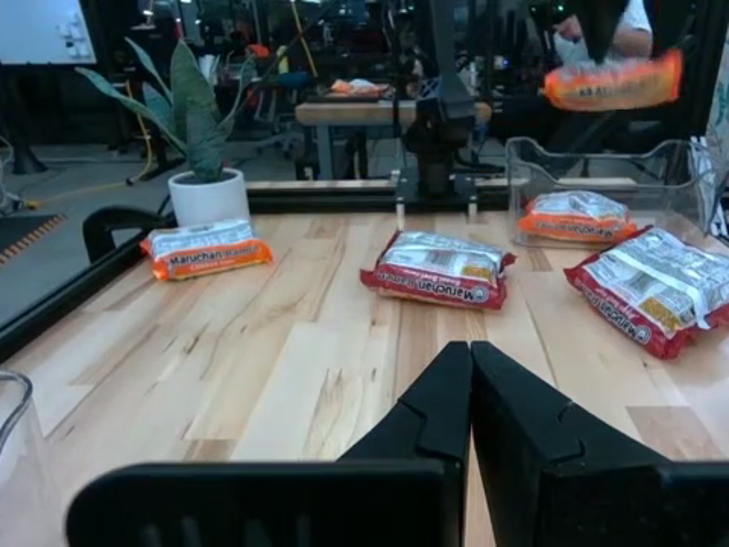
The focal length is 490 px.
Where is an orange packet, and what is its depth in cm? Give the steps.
Position in the image: (193, 251)
Edge pixels: (151, 257), (263, 241)
Size in the image = √((263 - 151)² + (257 - 241)²) = 113 px
Physical size ≈ 12.2 cm
Depth = focal length · physical size / size in the image = 490 · 12.2 / 113 = 52.9 cm
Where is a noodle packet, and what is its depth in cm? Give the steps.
Position in the image: (436, 268)
Edge pixels: (379, 259), (504, 278)
Size in the image = √((504 - 379)² + (278 - 259)²) = 126 px
Physical size ≈ 13.1 cm
Depth = focal length · physical size / size in the image = 490 · 13.1 / 126 = 50.9 cm
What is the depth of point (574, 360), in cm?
41.6
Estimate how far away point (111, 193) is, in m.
3.88
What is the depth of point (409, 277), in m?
0.50
